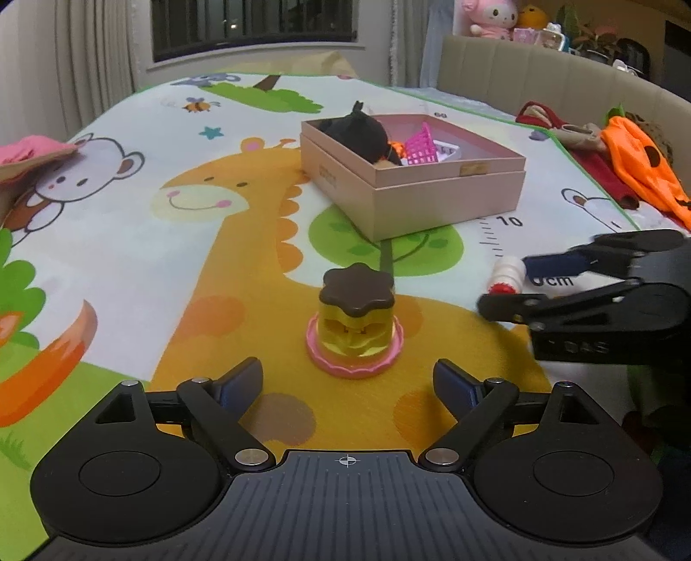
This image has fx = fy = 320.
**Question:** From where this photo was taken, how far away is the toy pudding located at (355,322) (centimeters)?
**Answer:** 15.0 centimeters.

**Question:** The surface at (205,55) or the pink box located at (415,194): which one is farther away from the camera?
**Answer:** It's the surface at (205,55).

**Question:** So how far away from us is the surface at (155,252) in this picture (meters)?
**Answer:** Approximately 0.255 meters.

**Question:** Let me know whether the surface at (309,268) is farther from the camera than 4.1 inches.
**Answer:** Yes

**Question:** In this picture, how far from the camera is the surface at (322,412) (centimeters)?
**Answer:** Looks like 15.0 centimeters.

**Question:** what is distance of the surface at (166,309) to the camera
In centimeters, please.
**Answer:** 20.4 centimeters, roughly.

